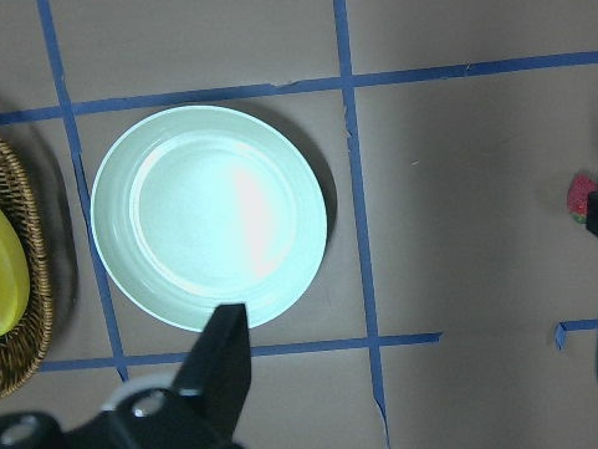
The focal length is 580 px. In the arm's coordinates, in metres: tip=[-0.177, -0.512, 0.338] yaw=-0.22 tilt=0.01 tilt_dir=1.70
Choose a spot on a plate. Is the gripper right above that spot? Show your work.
Plate: pixel (209, 210)
Where the gripper would land: (404, 142)
Error right in the picture ~ -0.167 m
Error up in the picture ~ -0.056 m
Picture right, in the arm's axes = (cos(yaw), sin(yaw)) = (cos(-0.22), sin(-0.22)) = (0.976, -0.218)
Picture up, in the arm's axes = (-sin(yaw), cos(yaw)) = (0.218, 0.976)
Move = error right * picture right + error up * picture up = -0.167 * (0.976, -0.218) + (-0.056) * (0.218, 0.976) = (-0.175, -0.018) m
Target = tip + move = (-0.177, -0.512) + (-0.175, -0.018) = (-0.352, -0.530) m
Length of the move = sqrt((-0.175)**2 + (-0.018)**2) = 0.176 m
Lined up (within 0.02 m)? 0.176 >= 0.02, so no
